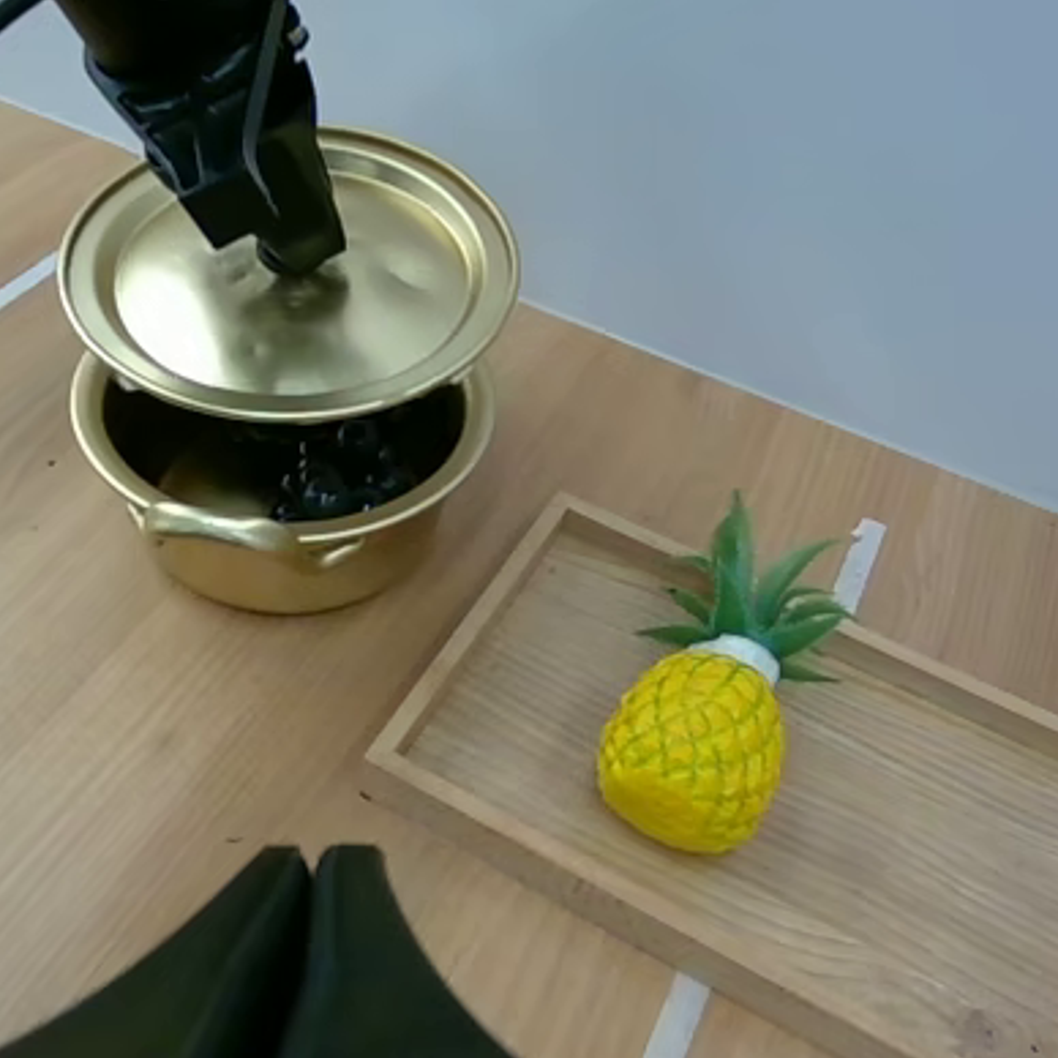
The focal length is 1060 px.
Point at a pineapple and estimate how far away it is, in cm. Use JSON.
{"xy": [688, 764], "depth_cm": 33.4}
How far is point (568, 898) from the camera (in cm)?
36.0
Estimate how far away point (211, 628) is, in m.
0.430
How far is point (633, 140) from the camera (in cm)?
49.4
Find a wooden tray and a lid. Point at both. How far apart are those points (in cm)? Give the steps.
Wooden tray: pixel (936, 909), depth ≈ 36.7 cm
Lid: pixel (227, 336), depth ≈ 37.6 cm
Offset across the image ≈ 32.1 cm
Depth offset = 37.6 − 36.7 = 0.9 cm
Distance = √(offset across the image² + depth offset²) = √(32.1² + 0.9²) = 32.1 cm
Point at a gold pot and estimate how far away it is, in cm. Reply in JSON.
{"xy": [203, 519], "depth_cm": 34.3}
